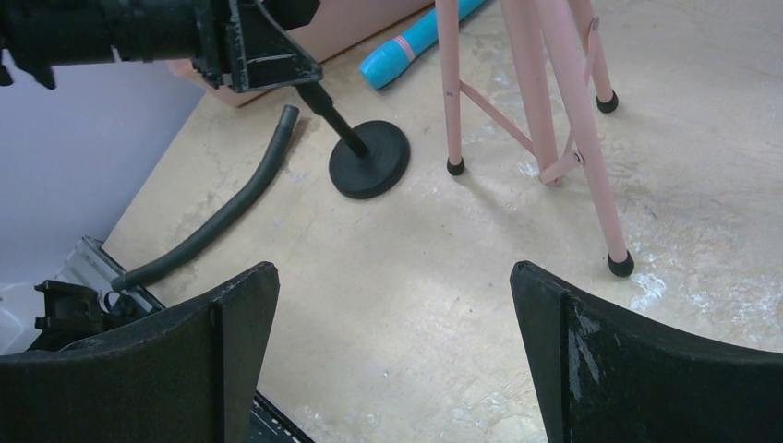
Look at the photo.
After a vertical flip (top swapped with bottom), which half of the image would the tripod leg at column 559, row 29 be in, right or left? Right
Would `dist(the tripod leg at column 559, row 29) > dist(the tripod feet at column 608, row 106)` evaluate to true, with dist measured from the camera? No
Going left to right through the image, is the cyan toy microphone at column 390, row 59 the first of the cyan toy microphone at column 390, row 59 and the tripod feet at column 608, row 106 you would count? Yes
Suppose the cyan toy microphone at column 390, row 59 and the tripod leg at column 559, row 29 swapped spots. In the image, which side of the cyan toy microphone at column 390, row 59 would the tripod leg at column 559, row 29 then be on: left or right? Left
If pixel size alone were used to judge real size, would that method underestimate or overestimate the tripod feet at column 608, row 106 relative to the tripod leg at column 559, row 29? Underestimate
